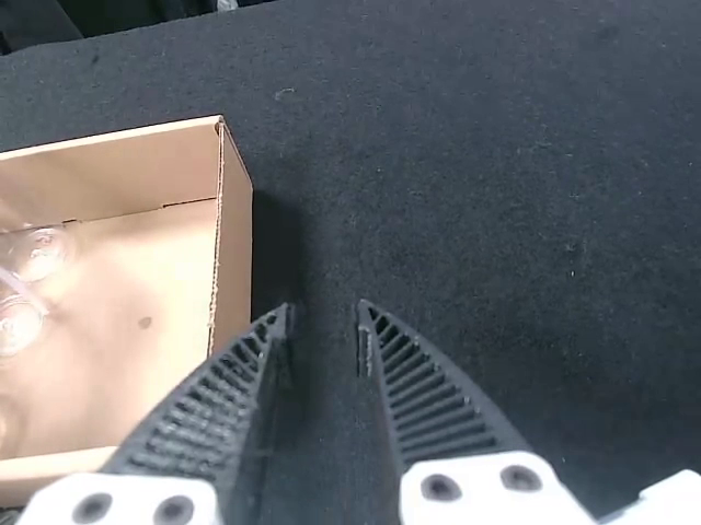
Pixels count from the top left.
Could you check if the spot at pixel (351, 181) is closer to the camera than 0.16 meters? Yes or no?
no
From the camera's point of view, how much farther is the spot at pixel (42, 63) than the spot at pixel (115, 466), in m?
0.298
quick check: the spot at pixel (297, 24) or the spot at pixel (78, 242) closer to cam?
spot at pixel (78, 242)
